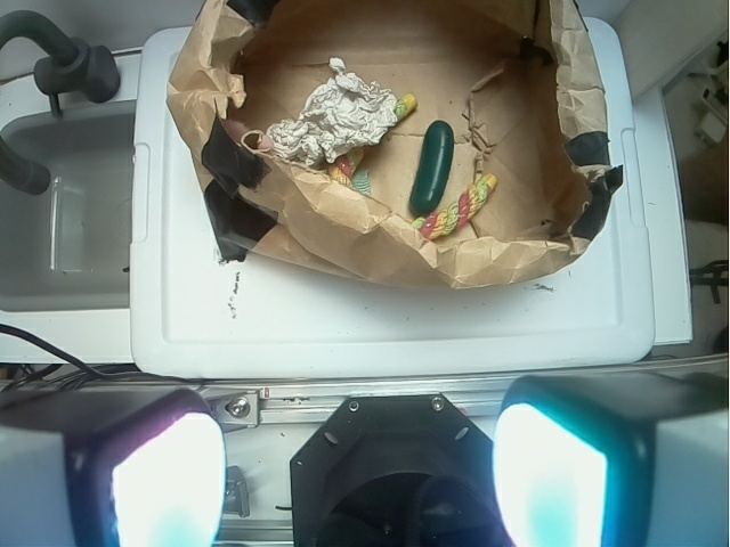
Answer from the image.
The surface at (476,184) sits 11.3 inches from the camera.
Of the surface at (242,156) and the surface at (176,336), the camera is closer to the surface at (242,156).
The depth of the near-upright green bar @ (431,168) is 11.1 inches.
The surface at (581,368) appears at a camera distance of 11.1 inches.
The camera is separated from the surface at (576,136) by 7.9 inches.
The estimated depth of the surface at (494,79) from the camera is 11.6 inches.
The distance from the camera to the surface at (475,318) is 11.2 inches.
